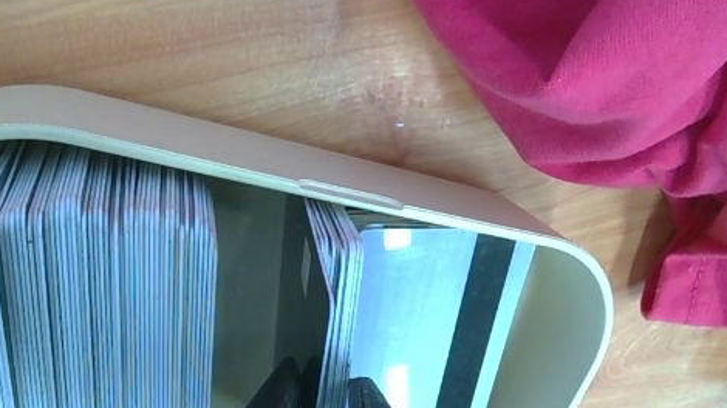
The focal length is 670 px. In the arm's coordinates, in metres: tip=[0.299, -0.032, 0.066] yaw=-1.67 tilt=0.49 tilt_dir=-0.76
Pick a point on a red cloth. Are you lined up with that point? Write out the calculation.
Red cloth: at (720, 59)
Where the gripper would land: (269, 270)
Error right in the picture ≈ 0.077 m
Error up in the picture ≈ 0.067 m
Picture right, in the arm's axes = (cos(yaw), sin(yaw)) = (cos(-1.67), sin(-1.67)) = (-0.099, -0.995)
Picture up, in the arm's axes = (-sin(yaw), cos(yaw)) = (0.995, -0.099)
Move = error right × picture right + error up × picture up = 0.077 × (-0.099, -0.995) + 0.067 × (0.995, -0.099) = (0.059, -0.083) m
Goal = tip + move = (0.299, -0.032) + (0.059, -0.083) = (0.358, -0.115) m
Distance to move = √(0.059² + (-0.083)²) = 0.102 m
Lined up (within 0.02 m)? 0.102 ≥ 0.02, so no
